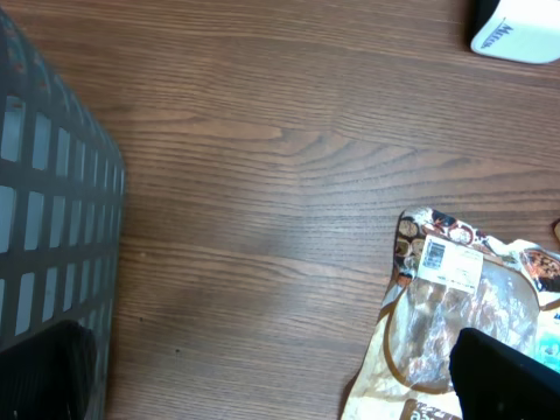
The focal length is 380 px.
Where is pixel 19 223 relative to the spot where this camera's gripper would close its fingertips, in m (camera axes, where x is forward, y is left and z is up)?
(0.054, 0.102, 0.029)

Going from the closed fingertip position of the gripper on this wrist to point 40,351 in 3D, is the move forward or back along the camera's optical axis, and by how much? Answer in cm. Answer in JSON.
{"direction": "back", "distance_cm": 1.9}

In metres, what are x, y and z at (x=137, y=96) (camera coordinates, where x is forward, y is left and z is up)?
(0.360, 0.137, 0.109)

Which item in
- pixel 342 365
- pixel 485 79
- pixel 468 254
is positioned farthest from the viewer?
pixel 485 79

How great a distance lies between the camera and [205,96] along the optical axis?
0.363 m

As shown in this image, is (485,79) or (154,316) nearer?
(154,316)

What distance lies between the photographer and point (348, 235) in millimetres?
363

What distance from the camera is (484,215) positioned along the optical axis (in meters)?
0.372

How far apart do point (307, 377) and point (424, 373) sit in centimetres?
10.3

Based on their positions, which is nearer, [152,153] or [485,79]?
[152,153]

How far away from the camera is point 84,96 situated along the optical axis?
35.7 cm

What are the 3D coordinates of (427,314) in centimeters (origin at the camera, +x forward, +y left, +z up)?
(33.3, -12.9, -9.1)

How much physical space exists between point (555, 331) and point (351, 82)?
11.45 inches

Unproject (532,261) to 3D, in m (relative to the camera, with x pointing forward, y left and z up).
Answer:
(0.330, -0.218, -0.045)

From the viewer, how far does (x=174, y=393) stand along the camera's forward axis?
34.5 centimetres

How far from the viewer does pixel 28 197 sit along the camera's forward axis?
0.155m

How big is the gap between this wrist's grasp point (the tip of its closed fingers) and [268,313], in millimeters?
267

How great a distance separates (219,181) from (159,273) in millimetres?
103

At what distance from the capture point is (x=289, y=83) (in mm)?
369

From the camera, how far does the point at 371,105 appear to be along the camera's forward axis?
1.221 feet

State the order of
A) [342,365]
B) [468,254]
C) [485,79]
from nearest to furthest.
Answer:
1. [468,254]
2. [342,365]
3. [485,79]

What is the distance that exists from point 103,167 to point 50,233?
98 millimetres

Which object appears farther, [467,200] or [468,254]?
[467,200]

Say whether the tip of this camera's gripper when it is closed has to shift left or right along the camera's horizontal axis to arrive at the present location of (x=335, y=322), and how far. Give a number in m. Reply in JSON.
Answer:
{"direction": "right", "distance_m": 0.055}

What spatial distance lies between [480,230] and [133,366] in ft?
1.160

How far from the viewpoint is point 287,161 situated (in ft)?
1.194

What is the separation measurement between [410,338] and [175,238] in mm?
231
